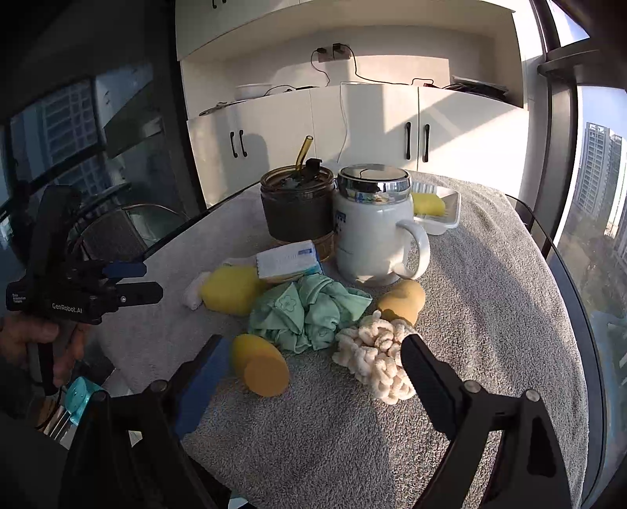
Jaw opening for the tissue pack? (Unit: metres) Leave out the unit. 0.030
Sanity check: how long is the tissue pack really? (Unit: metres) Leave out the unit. 0.053
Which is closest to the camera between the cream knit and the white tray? cream knit
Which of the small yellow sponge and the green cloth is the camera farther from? green cloth
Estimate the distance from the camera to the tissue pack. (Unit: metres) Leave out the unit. 0.202
